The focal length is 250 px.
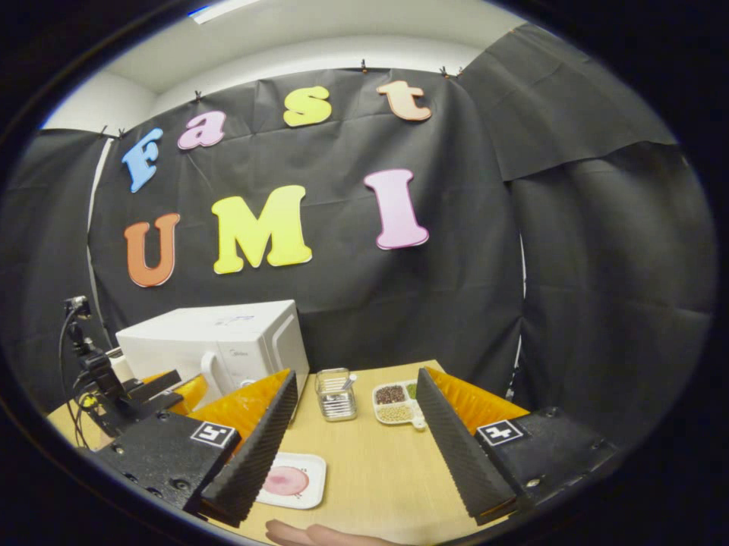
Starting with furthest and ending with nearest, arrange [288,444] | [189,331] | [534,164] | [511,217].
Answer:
1. [511,217]
2. [534,164]
3. [189,331]
4. [288,444]

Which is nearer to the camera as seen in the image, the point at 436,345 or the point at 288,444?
the point at 288,444

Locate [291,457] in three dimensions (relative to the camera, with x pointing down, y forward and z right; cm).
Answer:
(36.1, 28.7, -11.7)

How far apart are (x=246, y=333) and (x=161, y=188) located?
2.841 feet

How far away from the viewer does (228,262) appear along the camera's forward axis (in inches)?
29.40

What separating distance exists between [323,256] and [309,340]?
0.316 meters

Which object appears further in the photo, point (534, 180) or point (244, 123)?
point (244, 123)

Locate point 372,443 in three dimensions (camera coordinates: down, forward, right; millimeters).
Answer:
(342, 331, 21)

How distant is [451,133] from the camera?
727mm

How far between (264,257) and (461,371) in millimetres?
830

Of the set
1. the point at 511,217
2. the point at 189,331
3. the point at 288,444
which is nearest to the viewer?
the point at 288,444

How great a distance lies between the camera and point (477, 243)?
0.741 m

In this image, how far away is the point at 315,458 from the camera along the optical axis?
28.7 centimetres

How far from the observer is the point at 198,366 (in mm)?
343

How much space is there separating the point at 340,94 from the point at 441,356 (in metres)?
1.225

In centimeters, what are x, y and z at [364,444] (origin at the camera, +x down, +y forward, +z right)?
(34.4, 33.1, 0.8)

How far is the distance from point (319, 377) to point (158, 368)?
372 millimetres

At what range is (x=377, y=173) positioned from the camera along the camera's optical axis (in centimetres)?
74.7

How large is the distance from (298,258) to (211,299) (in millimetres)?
366

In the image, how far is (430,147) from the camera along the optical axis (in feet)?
2.392

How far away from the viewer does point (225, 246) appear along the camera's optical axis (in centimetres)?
74.4

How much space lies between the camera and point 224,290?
74.8 centimetres

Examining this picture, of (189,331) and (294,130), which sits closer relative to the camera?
(189,331)
